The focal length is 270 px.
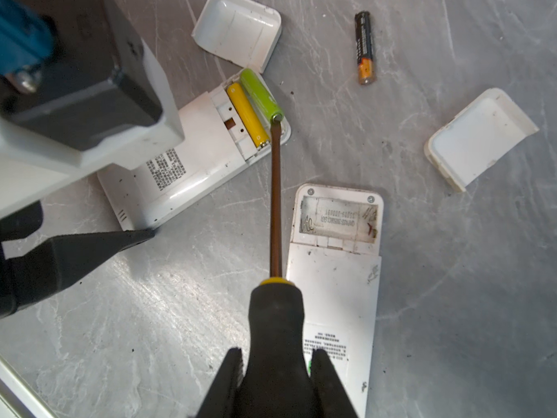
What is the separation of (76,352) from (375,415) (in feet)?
0.679

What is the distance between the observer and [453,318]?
6.74 inches

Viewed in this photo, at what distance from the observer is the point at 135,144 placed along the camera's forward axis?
90mm

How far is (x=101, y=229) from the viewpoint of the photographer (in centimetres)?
19.9

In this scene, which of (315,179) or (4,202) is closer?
(4,202)

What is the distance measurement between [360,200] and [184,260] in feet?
0.405

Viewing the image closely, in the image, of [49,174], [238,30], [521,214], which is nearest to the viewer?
[49,174]

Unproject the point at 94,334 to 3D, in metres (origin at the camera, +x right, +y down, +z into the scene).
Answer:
(-0.131, 0.083, 0.195)

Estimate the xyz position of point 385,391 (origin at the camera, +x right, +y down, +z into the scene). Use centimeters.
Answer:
(6.7, 10.6, 17.3)

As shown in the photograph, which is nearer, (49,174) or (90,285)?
(49,174)

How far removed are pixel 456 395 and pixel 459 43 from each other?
208mm

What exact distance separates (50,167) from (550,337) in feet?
0.844

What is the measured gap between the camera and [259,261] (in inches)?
7.31

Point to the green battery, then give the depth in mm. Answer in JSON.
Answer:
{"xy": [259, 93], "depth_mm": 173}

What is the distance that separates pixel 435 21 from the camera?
183 millimetres

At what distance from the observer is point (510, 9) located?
178 millimetres

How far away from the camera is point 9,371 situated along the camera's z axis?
20.1 cm

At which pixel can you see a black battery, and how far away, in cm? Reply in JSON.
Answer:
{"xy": [364, 47], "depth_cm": 17.7}

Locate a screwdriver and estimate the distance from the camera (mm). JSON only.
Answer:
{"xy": [276, 206], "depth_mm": 121}

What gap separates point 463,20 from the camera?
0.181 m
